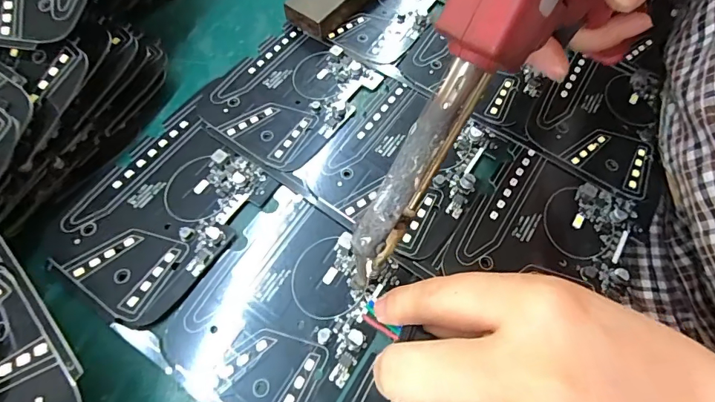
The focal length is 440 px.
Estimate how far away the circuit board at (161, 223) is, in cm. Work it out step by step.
Edges: (223, 142), (88, 297)
True size ≈ 10.1 cm
Apparent size = √((223 - 88)² + (297 - 142)²) = 206 px
Depth = focal length · true size / apparent size = 440 · 10.1 / 206 = 21.6 cm
